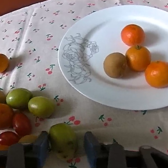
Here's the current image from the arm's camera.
**Depth reading at the brown kiwi near <115, 65>?**
183 mm

**What's the minimum gripper opening that fits around the brown kiwi near <115, 65>?**
27 mm

**Estimate the camera's range to the green fruit near <63, 140>.**
151 mm

